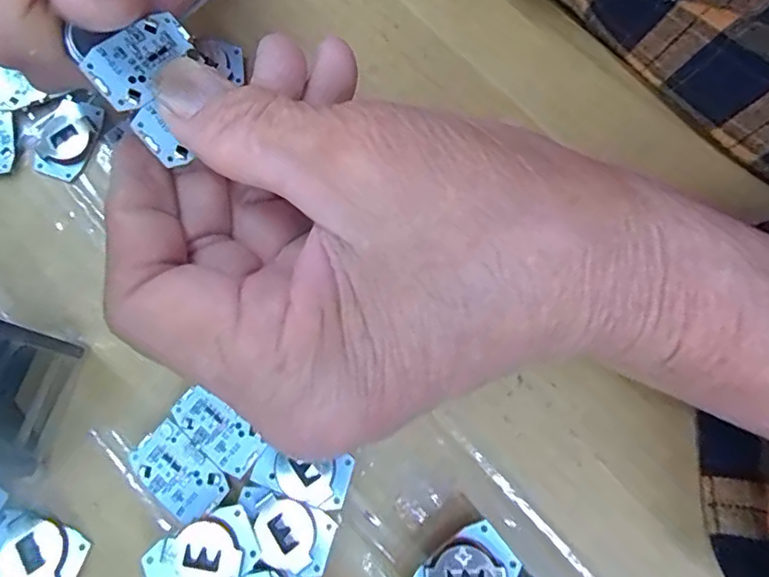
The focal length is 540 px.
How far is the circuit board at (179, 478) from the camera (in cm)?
16.3
